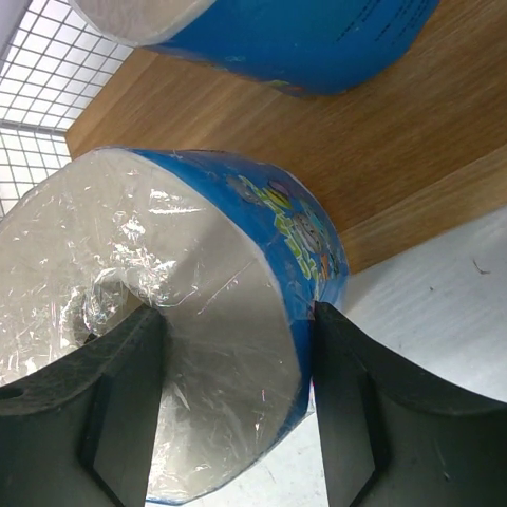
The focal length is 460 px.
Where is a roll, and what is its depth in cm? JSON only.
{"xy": [190, 232], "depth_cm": 11.8}
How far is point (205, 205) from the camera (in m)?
0.12
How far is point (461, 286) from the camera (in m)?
0.19
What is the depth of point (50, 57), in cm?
35.8
